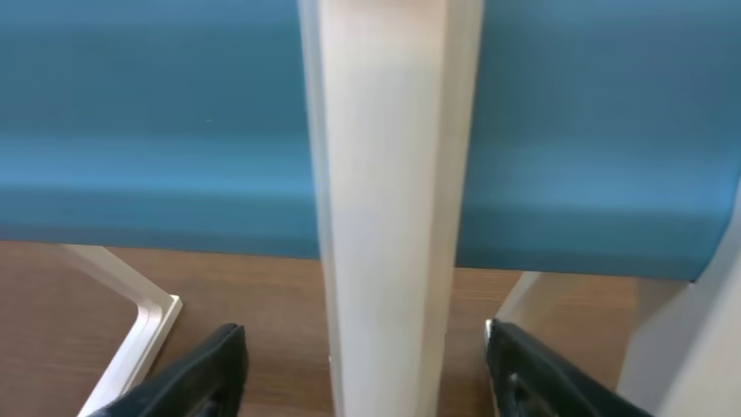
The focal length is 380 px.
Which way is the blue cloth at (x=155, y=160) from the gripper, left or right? left
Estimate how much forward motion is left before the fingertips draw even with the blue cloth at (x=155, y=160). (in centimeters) 2.0
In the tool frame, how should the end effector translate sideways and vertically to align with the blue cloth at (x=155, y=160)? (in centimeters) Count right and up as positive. [-5.7, 3.9]
